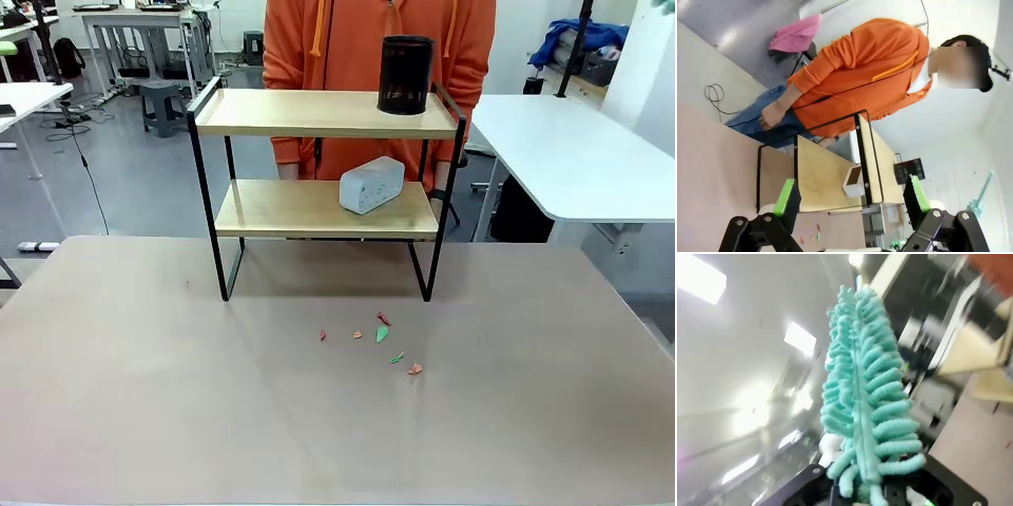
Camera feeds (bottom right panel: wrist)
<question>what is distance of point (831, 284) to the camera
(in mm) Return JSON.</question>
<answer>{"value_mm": 2913}</answer>
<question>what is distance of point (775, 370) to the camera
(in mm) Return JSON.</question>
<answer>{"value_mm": 2801}</answer>
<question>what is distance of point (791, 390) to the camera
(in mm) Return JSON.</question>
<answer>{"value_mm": 3549}</answer>
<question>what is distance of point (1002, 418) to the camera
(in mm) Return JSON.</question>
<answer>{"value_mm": 582}</answer>
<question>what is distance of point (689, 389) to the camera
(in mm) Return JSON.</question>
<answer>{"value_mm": 1439}</answer>
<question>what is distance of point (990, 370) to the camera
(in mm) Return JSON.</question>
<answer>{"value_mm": 566}</answer>
